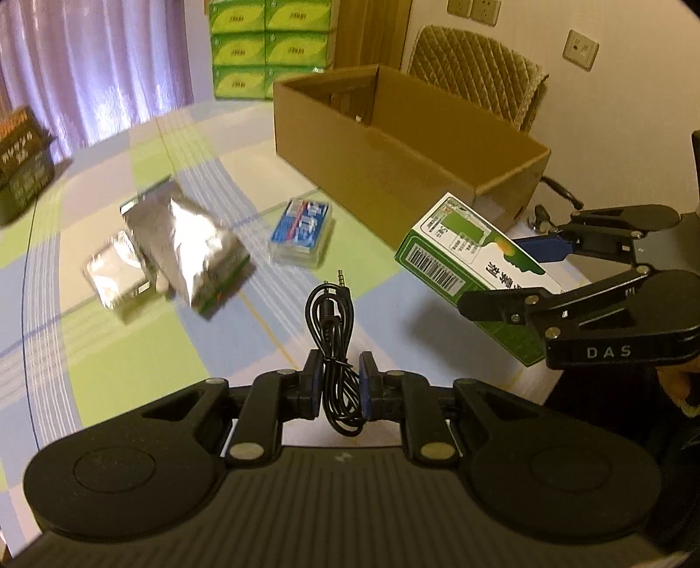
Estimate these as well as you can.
dist the open cardboard box at pixel (x=394, y=166) to the small plastic case at pixel (x=302, y=232) - 114 mm
the small plastic case at pixel (x=302, y=232) width (real) - 55 mm
depth reading for the checked tablecloth at pixel (x=109, y=350) - 249 mm
the open cardboard box at pixel (x=394, y=166) camera distance - 310 mm
depth at the small plastic case at pixel (x=302, y=232) - 324 mm
